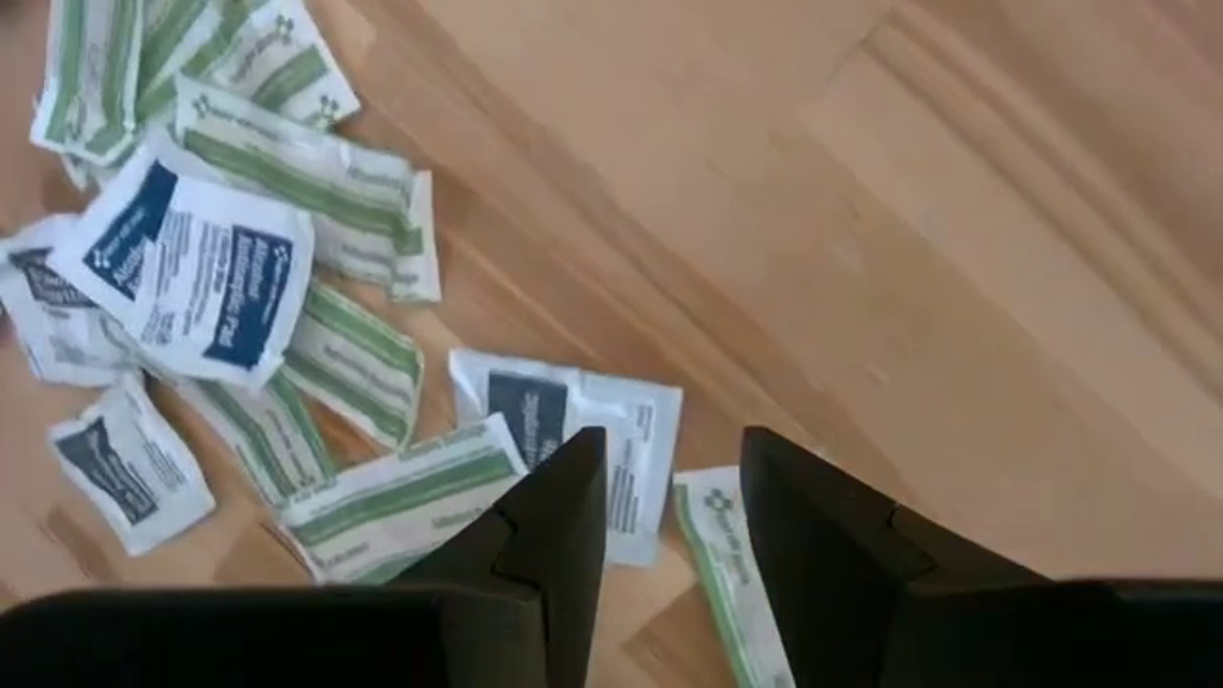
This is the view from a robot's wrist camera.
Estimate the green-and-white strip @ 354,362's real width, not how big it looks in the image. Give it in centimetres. Approximately 3.9 cm.
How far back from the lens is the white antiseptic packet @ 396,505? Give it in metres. Approximately 0.166 m.
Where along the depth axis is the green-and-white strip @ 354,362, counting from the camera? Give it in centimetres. Approximately 16.0 cm.
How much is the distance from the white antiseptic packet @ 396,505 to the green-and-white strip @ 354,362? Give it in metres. Approximately 0.040 m.
